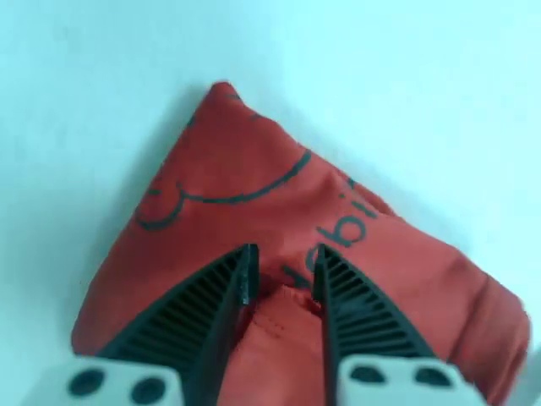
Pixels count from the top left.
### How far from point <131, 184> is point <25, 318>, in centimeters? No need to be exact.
My estimate is 9 cm.

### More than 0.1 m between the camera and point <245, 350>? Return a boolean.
true

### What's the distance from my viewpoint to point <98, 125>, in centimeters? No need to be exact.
The camera is 17 cm from point <98, 125>.

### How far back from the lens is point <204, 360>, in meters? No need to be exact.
Looks like 0.08 m.

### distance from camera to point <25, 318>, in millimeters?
It's about 187 mm away.

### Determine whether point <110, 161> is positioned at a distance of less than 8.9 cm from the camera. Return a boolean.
false

